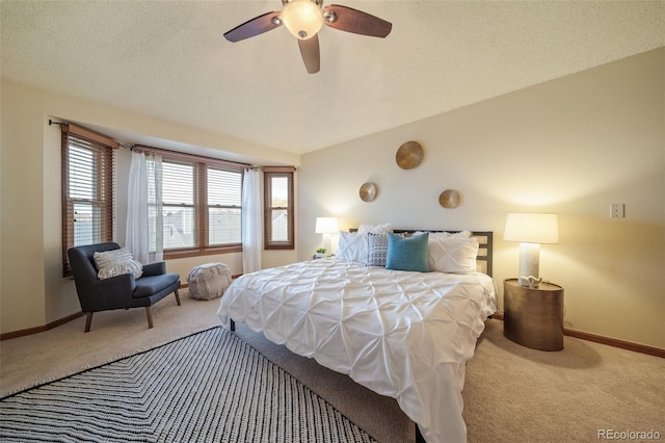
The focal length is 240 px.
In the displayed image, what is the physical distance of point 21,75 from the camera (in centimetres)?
226

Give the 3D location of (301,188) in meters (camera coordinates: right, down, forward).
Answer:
(-0.65, -0.70, 5.03)

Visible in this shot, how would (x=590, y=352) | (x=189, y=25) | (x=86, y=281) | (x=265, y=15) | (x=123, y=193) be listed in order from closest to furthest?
(x=265, y=15) → (x=189, y=25) → (x=590, y=352) → (x=86, y=281) → (x=123, y=193)

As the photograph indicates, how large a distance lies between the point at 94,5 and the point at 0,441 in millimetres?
2626

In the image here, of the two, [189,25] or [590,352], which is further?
[590,352]

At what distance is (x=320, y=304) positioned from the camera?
1.66 metres

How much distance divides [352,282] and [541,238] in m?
1.78

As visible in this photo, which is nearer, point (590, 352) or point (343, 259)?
point (590, 352)

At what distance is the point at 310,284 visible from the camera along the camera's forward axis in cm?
202

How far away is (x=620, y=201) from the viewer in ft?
7.05

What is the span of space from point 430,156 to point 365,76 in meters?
1.50

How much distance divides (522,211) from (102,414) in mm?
3918

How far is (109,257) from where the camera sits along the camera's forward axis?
2.73 m

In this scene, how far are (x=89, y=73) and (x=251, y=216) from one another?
2919 millimetres

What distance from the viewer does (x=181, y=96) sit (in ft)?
8.71

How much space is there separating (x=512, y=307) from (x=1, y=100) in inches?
212

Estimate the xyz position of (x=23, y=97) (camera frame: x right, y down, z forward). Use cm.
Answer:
(-316, -127, 242)

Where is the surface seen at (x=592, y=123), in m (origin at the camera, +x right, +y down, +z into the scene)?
(2.49, -0.94, 2.26)

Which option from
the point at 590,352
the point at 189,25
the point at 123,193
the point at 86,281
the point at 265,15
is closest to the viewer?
the point at 265,15

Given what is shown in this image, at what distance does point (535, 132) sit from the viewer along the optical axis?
2527 millimetres

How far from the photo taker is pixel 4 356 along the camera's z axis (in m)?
2.04

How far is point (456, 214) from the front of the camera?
120 inches

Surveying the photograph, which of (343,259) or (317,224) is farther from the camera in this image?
(317,224)
